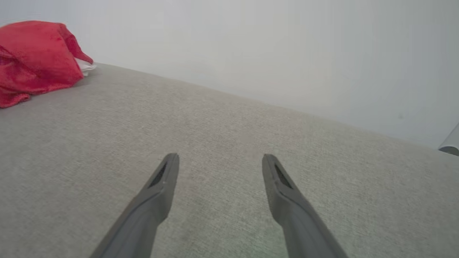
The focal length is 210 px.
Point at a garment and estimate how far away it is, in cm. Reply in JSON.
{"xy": [17, 58], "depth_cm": 28.0}
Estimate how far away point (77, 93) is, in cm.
32.0
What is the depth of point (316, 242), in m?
0.06
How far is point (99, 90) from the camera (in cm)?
33.2
